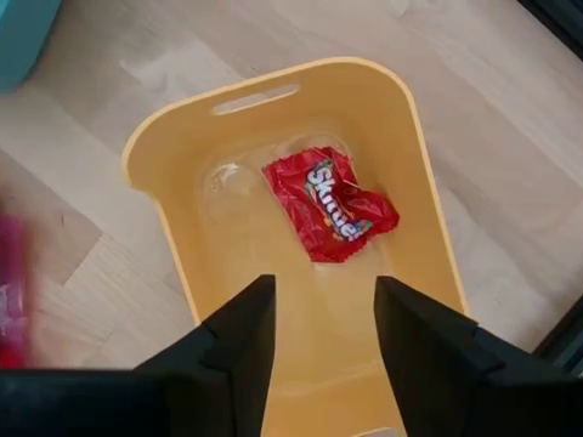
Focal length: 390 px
### Judge whether pixel [499, 271] lies more than 200mm away from the camera.
Yes

### Now determine: pixel [205, 168] or pixel [429, 302], which is farther from the camera?
pixel [205, 168]

### camera to pixel [202, 216] distance pls
Measure in mm.
261

### What is the depth value of pixel [520, 62]? Measure in mm.
264

### Camera distance of pixel [11, 333]? Measure in mm.
262

### From this vantage point, how far off is pixel [67, 291]? Measure in mm.
268

